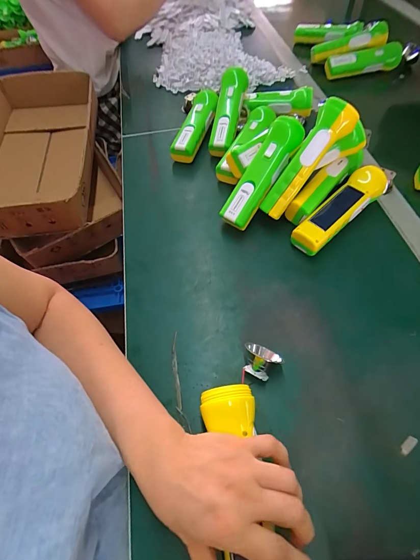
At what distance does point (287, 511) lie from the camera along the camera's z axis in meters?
0.210

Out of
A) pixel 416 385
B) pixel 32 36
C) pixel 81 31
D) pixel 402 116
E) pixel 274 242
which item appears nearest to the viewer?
pixel 416 385

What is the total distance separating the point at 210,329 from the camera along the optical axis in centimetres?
36.9

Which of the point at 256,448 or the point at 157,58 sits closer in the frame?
the point at 256,448

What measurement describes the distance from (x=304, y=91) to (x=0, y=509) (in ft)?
2.212

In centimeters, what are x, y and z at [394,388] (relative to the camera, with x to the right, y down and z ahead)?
(19.5, 11.5, 31.9)

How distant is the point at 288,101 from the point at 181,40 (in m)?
0.378

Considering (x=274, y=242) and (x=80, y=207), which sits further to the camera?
(x=80, y=207)

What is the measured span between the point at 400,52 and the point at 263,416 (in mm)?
829

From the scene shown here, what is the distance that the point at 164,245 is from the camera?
448 mm

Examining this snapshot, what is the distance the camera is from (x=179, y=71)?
0.673 metres

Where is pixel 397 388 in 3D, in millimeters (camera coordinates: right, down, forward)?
(198, 115, 319)

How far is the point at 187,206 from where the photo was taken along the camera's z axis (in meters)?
0.487

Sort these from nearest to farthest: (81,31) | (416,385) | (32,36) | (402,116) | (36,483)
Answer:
1. (36,483)
2. (416,385)
3. (81,31)
4. (402,116)
5. (32,36)

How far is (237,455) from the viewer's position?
236mm

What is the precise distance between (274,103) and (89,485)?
623mm

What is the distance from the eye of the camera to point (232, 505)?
21.1cm

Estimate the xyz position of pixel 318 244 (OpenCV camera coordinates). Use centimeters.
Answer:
(14.2, -4.7, 39.6)

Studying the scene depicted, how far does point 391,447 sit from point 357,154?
15.51 inches

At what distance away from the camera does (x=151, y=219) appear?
485 mm

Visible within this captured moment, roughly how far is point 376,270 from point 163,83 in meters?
0.615

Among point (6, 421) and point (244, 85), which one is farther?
point (244, 85)

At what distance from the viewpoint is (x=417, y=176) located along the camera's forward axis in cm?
48.1
